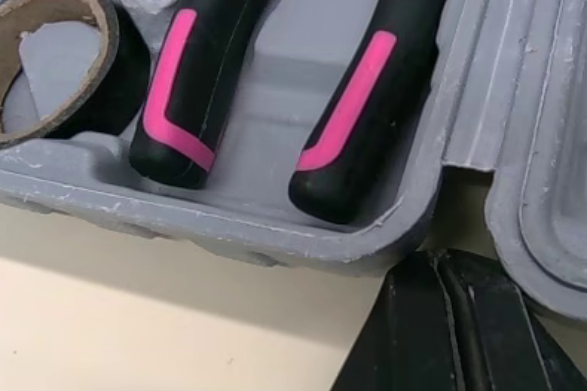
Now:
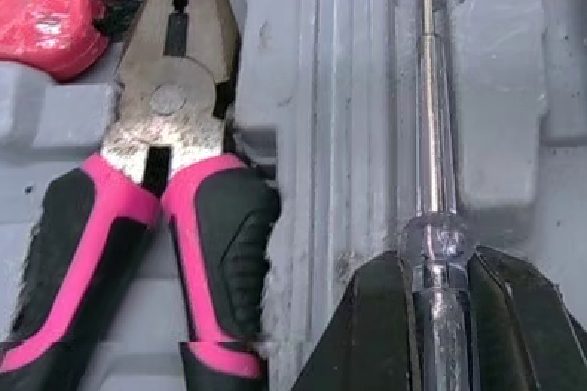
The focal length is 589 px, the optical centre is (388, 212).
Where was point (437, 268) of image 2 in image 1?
out of view
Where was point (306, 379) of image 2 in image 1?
on the gripper
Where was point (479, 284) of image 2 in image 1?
out of view
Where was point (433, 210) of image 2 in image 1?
out of view
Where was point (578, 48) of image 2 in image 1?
out of view
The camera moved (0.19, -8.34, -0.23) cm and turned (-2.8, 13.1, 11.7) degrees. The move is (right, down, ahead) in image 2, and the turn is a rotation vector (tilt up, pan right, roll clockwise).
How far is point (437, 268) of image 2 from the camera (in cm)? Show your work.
Match in image 1: out of view, so can't triangulate
Depth by eye ≈ 9.7 cm
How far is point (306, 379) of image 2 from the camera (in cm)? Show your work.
Match in image 1: it moves with the camera, so can't triangulate
Depth by eye ≈ 6.8 cm
